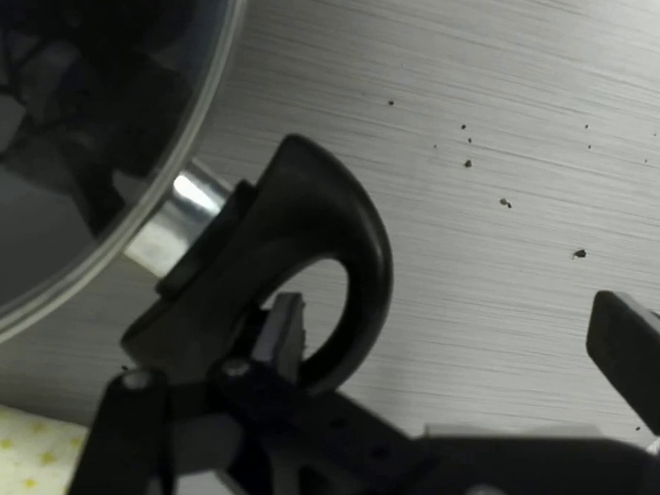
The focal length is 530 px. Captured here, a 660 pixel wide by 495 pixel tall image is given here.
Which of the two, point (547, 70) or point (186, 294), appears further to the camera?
point (547, 70)

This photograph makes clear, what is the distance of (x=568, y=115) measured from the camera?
0.252 metres

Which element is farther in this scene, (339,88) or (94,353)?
(94,353)

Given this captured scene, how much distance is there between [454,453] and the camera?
8.6cm

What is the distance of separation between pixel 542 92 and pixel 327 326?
0.152m

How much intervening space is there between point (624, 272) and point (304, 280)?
171mm

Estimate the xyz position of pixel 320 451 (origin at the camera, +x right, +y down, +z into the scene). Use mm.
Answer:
(-2, 33, 88)

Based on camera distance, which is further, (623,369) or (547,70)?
(547,70)

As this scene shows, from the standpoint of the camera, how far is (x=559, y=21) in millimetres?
238

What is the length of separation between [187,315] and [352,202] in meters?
0.053

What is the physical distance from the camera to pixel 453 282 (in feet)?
0.893

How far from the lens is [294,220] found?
0.459ft

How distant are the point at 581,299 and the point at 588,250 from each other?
28 millimetres

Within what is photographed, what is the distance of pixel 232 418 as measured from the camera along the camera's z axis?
4.48 inches

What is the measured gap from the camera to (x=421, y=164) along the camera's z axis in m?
0.250

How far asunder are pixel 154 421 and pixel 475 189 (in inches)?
7.83

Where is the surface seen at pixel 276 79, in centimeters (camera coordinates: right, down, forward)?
(-2.3, -7.2, 23.1)

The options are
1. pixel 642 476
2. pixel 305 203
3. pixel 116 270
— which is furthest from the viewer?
pixel 116 270

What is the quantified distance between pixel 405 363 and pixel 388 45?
0.159 metres

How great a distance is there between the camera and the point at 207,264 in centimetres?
14.0

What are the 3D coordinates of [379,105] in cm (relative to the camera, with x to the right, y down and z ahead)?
(2.2, -6.4, 24.0)

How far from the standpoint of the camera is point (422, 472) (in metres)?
0.077

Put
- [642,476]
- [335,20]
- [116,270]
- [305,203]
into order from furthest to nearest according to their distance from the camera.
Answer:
[116,270] > [335,20] > [305,203] > [642,476]
